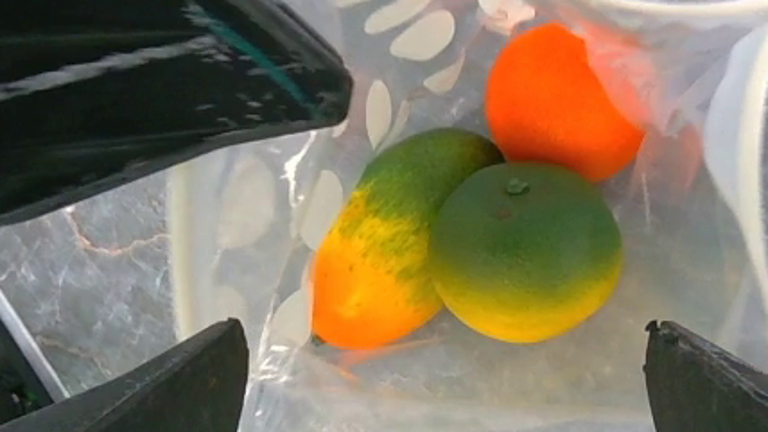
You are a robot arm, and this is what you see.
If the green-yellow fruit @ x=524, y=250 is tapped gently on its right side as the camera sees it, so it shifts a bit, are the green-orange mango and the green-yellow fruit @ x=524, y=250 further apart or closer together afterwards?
Closer together.
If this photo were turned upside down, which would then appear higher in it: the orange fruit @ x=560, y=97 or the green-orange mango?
The green-orange mango.
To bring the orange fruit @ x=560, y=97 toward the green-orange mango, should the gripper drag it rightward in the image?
No.
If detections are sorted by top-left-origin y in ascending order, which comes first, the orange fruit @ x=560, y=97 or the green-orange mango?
The orange fruit.
